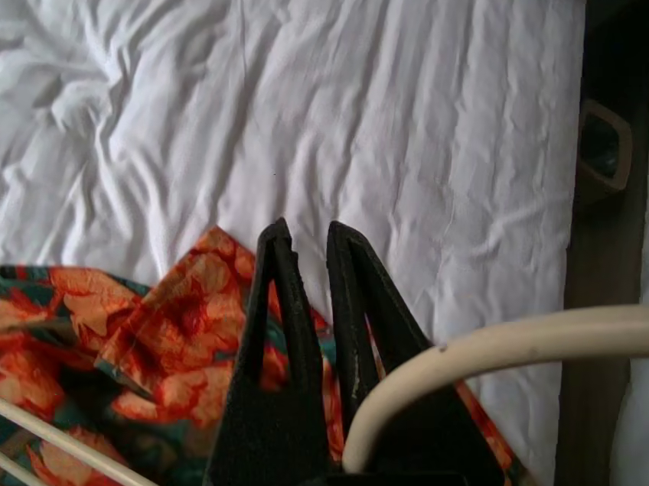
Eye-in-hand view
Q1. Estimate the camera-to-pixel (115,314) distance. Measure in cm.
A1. 38.5 centimeters

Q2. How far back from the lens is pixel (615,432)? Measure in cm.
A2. 102.7 centimeters

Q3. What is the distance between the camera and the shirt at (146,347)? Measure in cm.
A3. 38.2 centimeters

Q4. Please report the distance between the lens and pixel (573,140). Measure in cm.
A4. 75.0 centimeters

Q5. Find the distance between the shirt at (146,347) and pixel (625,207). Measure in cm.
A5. 123.7 centimeters

